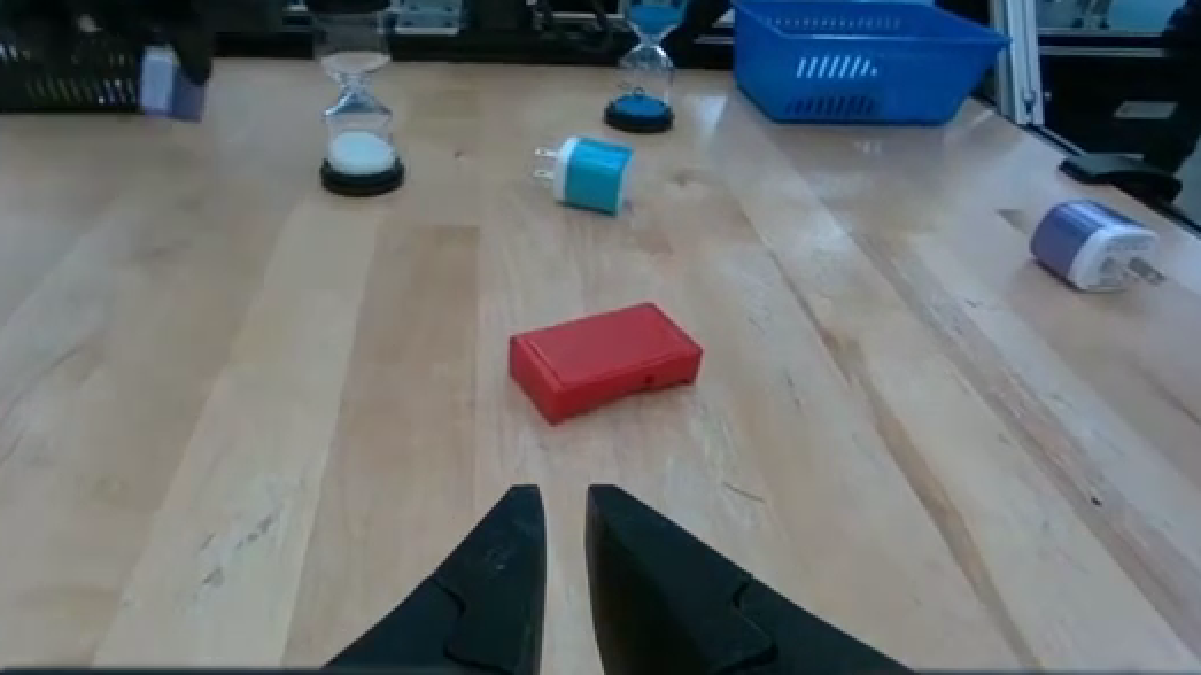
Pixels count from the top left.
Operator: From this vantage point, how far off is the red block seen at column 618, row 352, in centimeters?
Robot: about 26.2 centimeters
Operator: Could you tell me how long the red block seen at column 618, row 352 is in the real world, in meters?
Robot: about 0.064 meters
